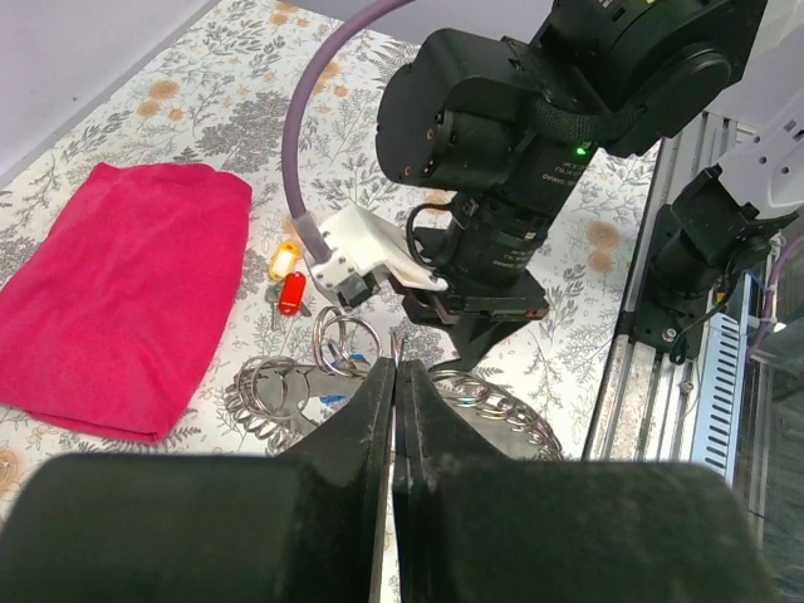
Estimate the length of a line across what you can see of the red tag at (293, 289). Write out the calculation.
True size ≈ 4.5 cm
Opposite edges: (286, 314), (299, 273)
Size in the image = sqrt((299 - 286)^2 + (314 - 273)^2) = 43 px
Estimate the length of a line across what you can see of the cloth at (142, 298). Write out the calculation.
True size ≈ 21.8 cm
Opposite edges: (28, 261), (224, 326)
Size in the image = sqrt((224 - 28)^2 + (326 - 261)^2) = 206 px
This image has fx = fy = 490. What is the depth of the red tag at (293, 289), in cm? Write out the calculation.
Depth = focal length * true size / size in the image = 490 * 4.5 / 43 = 51.3 cm
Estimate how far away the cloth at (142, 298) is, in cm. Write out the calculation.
Depth = focal length * true size / size in the image = 490 * 21.8 / 206 = 51.9 cm
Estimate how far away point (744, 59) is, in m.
0.216
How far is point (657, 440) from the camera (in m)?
0.460
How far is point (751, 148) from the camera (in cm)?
39.3
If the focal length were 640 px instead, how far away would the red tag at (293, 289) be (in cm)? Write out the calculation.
Depth = focal length * true size / size in the image = 640 * 4.5 / 43 = 67.0 cm
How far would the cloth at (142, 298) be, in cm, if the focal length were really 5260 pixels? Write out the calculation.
Depth = focal length * true size / size in the image = 5260 * 21.8 / 206 = 556.6 cm
